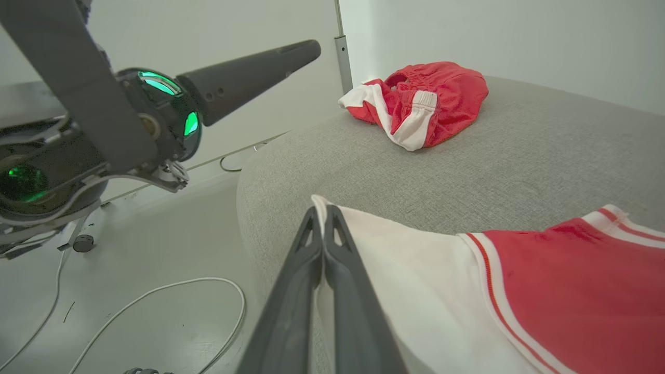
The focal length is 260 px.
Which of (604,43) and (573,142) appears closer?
(573,142)

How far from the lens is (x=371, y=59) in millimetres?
1103

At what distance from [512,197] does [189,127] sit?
226mm

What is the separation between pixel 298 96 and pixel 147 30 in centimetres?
51.5

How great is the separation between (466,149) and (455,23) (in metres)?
0.634

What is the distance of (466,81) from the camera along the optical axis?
0.306 metres

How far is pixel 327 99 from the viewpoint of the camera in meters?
1.109

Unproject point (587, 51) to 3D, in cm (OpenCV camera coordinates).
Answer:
(47.3, -29.1, 44.5)

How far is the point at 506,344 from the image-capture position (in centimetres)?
11.7

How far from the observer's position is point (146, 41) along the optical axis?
707 millimetres

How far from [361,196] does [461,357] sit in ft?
0.569

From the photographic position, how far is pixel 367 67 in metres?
1.162

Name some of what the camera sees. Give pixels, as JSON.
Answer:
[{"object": "white cable", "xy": [202, 279]}]

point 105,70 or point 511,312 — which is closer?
point 105,70

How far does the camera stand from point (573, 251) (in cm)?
14.1

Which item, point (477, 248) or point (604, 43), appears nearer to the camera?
point (477, 248)

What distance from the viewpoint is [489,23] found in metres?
0.591

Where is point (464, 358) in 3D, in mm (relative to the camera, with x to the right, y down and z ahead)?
(61, 70, 115)
